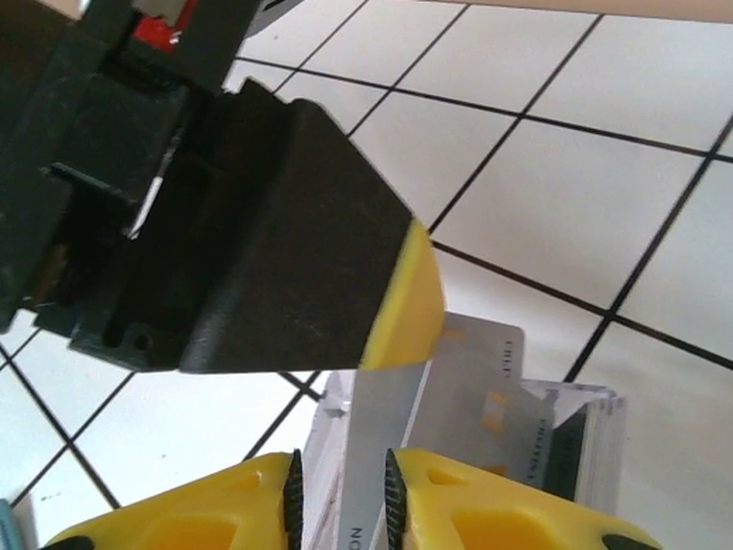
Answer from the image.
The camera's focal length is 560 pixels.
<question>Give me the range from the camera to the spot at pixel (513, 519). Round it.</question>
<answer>3 in</answer>
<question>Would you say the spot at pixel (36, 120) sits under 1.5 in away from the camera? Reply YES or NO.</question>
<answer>NO</answer>
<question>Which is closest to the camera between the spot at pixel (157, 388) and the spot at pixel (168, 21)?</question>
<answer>The spot at pixel (168, 21)</answer>
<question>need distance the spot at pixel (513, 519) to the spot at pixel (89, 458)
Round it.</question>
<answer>11 in</answer>
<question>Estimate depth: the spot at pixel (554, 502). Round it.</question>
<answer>3 in</answer>
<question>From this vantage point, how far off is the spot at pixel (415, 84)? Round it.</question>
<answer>15 in</answer>
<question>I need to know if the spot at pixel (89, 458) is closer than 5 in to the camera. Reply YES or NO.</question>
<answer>NO</answer>
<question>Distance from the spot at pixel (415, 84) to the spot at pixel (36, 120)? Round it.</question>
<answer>13 in</answer>
